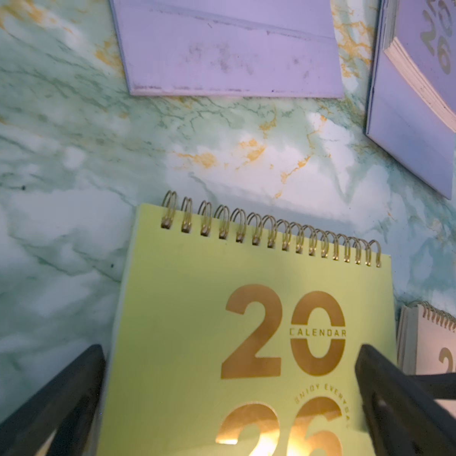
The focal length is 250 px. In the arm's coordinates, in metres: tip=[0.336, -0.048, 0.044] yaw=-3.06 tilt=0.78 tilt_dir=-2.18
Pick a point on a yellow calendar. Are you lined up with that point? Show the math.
Yellow calendar: at (255, 300)
Going straight down, the gripper lands at: (206, 343)
Offset right in the picture ≈ 0.026 m
Offset up in the picture ≈ 0.015 m
Picture right, in the arm's axes = (cos(yaw), sin(yaw)) = (cos(-3.06), sin(-3.06)) = (-0.997, -0.082)
Picture up, in the arm's axes = (-sin(yaw), cos(yaw)) = (0.082, -0.997)
Move = offset right · picture right + offset up · picture up = 0.026 · (-0.997, -0.082) + 0.015 · (0.082, -0.997) = (-0.025, -0.017) m
New position = tip + move = (0.336, -0.048) + (-0.025, -0.017) = (0.311, -0.065) m
Distance to move = √((-0.025)² + (-0.017)²) = 0.030 m
Lined up (within 0.02 m)? 0.030 ≥ 0.02, so no
